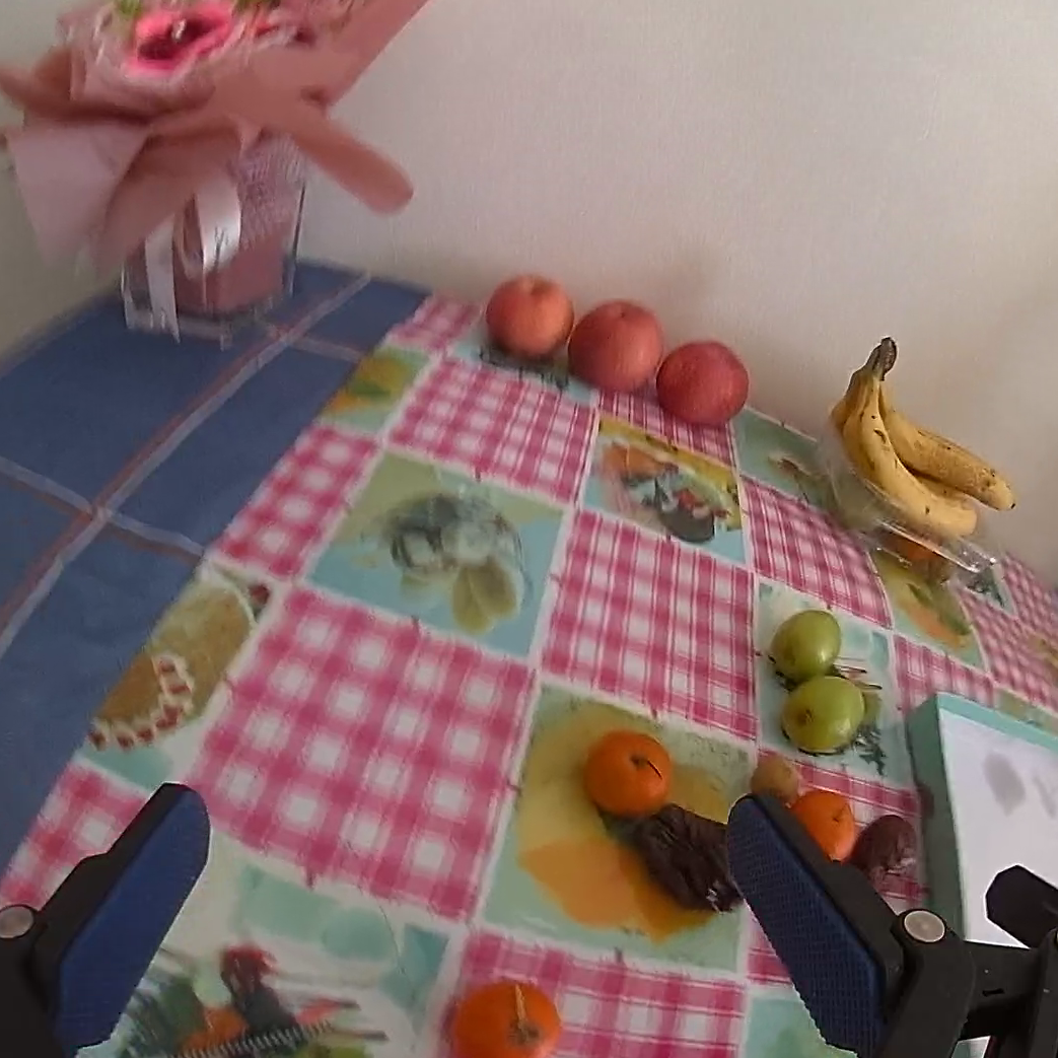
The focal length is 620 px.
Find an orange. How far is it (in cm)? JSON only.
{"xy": [629, 764], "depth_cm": 23.7}
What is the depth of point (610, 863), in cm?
23.6
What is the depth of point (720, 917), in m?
0.226
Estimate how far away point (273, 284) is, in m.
0.452
